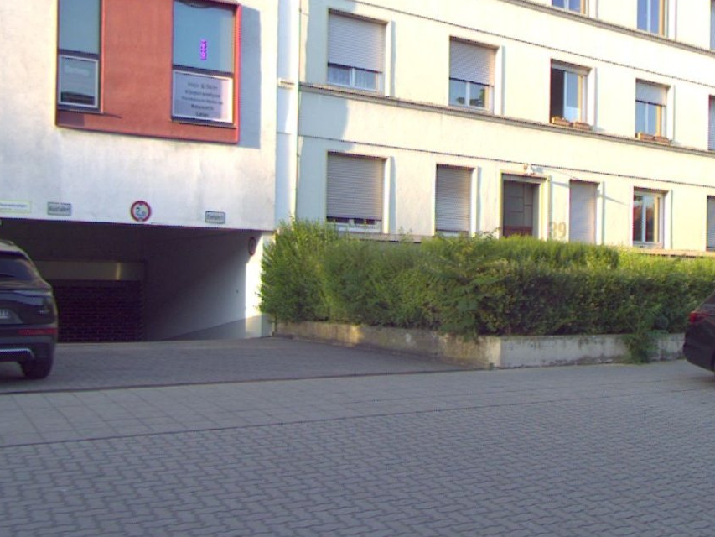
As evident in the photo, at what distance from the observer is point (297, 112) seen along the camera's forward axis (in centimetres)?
1812

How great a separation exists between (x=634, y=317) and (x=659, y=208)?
12.7 metres

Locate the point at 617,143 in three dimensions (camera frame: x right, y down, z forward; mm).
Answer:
(7451, -3416, 23451)

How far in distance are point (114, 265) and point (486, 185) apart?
423 inches

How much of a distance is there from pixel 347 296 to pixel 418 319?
5.73 ft

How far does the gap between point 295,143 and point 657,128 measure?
40.9 feet

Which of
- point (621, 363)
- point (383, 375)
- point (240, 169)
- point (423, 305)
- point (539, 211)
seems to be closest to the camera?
point (383, 375)

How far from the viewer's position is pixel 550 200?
22137mm

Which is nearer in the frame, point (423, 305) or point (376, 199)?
point (423, 305)

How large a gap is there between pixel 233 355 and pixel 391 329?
2.86m

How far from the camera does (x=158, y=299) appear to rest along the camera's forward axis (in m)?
22.9

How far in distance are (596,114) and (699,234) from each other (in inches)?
225

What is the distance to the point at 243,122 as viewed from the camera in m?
17.5

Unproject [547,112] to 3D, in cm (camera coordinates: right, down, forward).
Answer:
(585, -458, 2522)

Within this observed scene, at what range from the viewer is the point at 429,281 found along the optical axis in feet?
43.7

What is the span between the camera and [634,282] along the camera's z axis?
13.8m

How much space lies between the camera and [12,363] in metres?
11.1

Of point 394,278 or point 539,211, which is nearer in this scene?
point 394,278

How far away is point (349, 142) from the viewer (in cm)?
1880

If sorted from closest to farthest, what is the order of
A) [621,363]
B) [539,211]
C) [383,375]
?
[383,375]
[621,363]
[539,211]

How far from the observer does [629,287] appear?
13613 mm

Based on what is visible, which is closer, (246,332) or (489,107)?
(246,332)

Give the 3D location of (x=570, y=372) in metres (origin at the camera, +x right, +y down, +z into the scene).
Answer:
(2.95, 1.38, 11.32)
